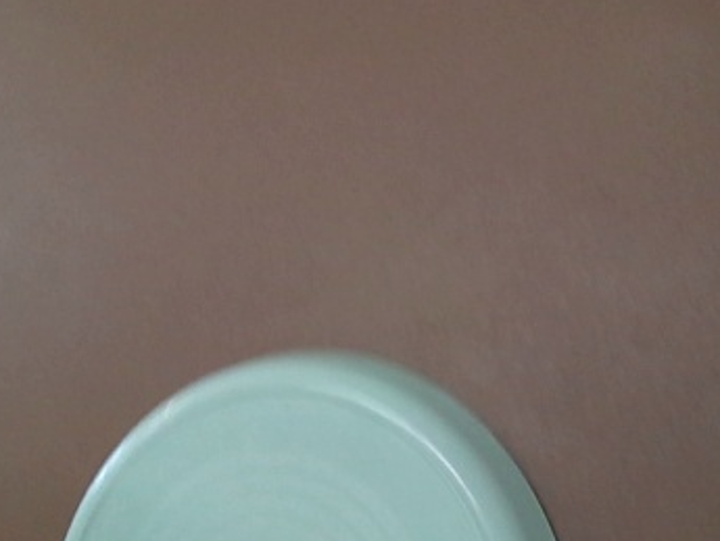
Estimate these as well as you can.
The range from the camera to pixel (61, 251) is 13.8 inches.
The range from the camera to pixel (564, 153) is 10.9 inches.
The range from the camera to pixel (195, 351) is 12.1 inches.
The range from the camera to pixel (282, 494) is 9.5 inches.
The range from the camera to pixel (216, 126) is 13.3 inches.
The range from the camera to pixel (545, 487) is 9.6 inches.
